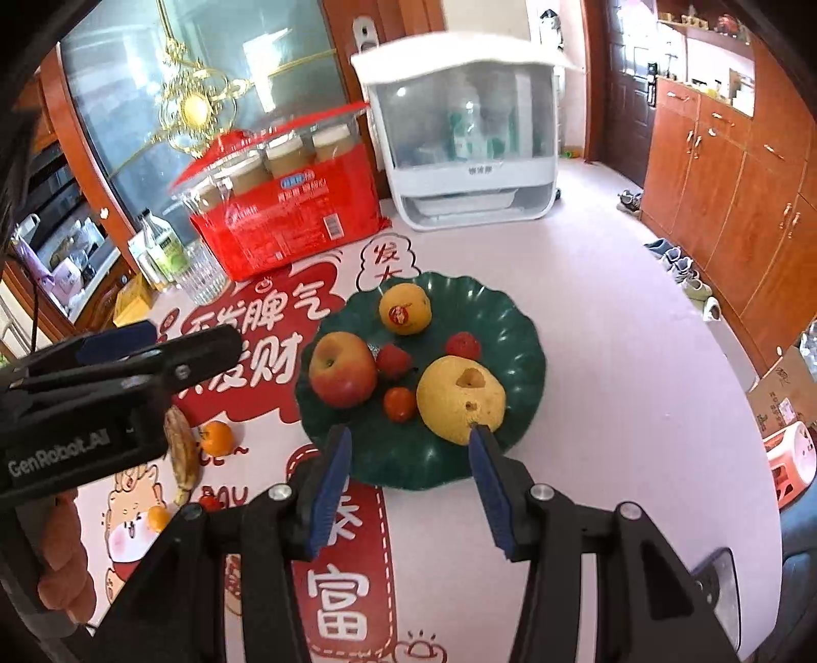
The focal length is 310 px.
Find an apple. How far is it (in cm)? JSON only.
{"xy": [341, 366], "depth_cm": 26.2}
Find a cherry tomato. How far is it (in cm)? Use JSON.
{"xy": [398, 401], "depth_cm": 26.3}
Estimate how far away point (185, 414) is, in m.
0.333
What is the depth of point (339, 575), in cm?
20.5
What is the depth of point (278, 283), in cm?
45.6
